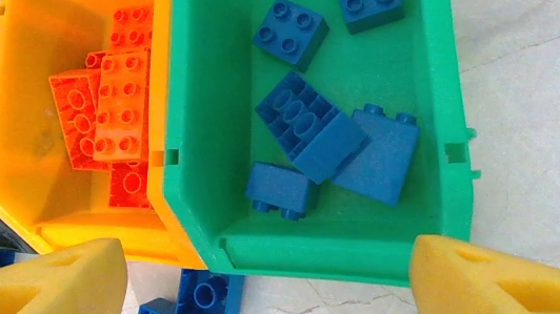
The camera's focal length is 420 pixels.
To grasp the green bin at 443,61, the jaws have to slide right.
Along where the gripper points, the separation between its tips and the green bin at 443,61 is 72 mm.
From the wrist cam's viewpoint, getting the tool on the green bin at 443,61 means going up.
